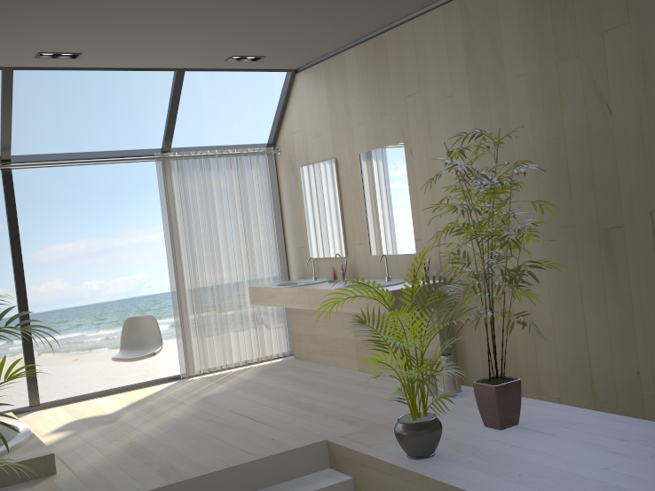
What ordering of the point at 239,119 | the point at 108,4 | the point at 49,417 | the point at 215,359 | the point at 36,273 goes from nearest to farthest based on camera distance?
the point at 108,4 < the point at 49,417 < the point at 215,359 < the point at 36,273 < the point at 239,119

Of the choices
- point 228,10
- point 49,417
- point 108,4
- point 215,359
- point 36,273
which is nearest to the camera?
point 108,4

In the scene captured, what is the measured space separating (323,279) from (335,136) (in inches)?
51.5

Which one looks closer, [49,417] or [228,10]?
[228,10]

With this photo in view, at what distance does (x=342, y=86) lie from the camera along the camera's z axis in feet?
22.0

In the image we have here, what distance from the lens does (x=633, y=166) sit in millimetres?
4194

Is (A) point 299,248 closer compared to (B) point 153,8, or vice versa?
(B) point 153,8

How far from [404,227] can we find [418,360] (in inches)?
77.9

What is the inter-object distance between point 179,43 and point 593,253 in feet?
11.2

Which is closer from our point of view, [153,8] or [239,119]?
[153,8]

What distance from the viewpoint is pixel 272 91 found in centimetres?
1789

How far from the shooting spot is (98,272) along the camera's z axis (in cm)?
1702

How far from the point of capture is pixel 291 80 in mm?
7424

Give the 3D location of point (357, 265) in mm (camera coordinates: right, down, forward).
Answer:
(261, 177, 6829)

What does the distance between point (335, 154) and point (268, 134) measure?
11.2 meters

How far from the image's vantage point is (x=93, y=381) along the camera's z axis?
55.7 ft

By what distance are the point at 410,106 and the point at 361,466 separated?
2.75 metres

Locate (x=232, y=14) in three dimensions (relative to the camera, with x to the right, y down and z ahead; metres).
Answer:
(-0.63, -1.55, 5.29)

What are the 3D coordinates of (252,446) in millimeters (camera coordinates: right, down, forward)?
(-452, 1217, 4833)

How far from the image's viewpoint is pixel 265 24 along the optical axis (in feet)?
18.5

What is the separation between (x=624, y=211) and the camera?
4282 millimetres

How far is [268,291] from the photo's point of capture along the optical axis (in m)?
7.20

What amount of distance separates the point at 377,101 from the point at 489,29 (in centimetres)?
140
